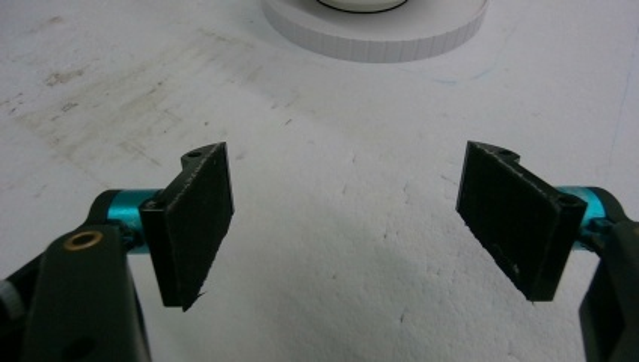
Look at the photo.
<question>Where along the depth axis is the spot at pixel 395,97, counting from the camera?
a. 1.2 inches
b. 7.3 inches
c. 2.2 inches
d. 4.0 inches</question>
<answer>b</answer>
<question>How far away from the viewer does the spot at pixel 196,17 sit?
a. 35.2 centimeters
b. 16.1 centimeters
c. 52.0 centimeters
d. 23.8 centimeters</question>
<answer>d</answer>
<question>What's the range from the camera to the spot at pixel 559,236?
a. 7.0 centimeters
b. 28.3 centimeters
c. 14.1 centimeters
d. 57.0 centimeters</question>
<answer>a</answer>
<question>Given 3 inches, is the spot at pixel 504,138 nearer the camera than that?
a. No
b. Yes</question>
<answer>a</answer>
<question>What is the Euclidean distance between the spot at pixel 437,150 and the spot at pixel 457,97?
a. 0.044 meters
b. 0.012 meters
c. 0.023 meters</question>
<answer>a</answer>
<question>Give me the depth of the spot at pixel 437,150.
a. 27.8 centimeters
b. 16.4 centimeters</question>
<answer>b</answer>
